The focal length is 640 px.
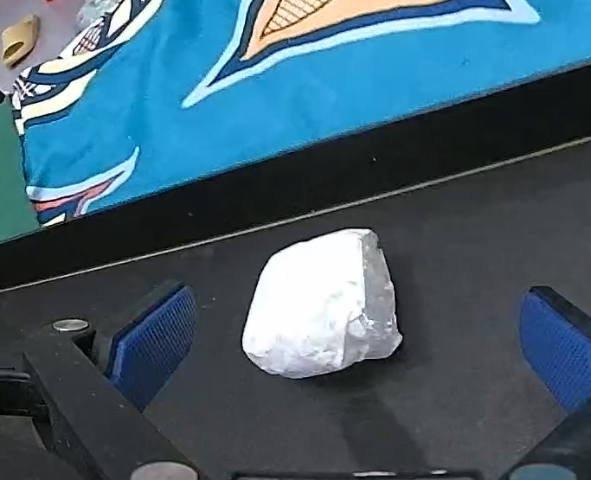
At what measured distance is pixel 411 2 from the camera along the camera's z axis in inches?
11.05

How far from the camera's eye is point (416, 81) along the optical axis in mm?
253

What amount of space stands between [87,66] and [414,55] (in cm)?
24.4

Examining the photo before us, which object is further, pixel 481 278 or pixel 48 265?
pixel 48 265

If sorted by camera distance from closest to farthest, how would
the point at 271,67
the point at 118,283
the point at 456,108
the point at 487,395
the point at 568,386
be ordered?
1. the point at 568,386
2. the point at 487,395
3. the point at 456,108
4. the point at 118,283
5. the point at 271,67

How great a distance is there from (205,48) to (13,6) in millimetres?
2000

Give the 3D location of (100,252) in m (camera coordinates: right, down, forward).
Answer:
(-0.088, 0.008, 0.284)

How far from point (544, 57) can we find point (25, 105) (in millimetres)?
352

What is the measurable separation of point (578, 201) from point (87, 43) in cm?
36.9

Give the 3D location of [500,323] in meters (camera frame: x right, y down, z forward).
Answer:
(0.058, 0.025, 0.180)

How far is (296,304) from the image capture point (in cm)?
18.7

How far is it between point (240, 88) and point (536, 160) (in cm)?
16.5

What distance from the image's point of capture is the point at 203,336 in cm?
23.9

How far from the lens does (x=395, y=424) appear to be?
0.599 ft

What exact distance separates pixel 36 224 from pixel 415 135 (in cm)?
23.5

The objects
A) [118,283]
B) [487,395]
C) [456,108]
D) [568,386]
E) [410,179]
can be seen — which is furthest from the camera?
[118,283]

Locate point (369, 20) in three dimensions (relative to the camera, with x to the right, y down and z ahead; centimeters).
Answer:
(3.4, -10.3, 28.9)

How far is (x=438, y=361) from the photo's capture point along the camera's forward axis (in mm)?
185

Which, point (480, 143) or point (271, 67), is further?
point (271, 67)

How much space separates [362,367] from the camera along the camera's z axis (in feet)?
0.650

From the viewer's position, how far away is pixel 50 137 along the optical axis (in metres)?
0.388

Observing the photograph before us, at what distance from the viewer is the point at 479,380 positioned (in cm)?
17.5

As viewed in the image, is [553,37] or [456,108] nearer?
[456,108]
